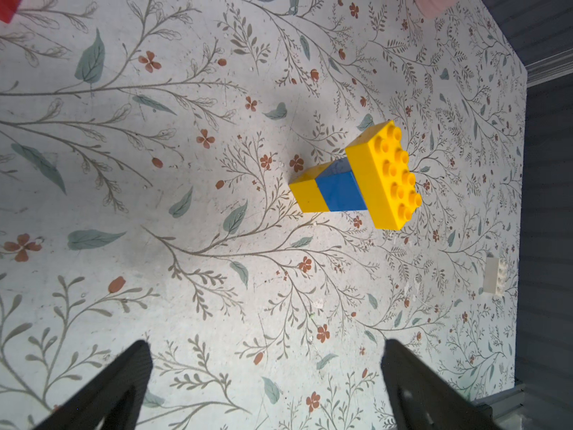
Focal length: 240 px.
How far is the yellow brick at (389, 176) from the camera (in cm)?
15.8
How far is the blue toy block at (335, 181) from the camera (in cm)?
18.5
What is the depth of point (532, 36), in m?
0.559
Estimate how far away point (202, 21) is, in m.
0.197
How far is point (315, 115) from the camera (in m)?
0.255
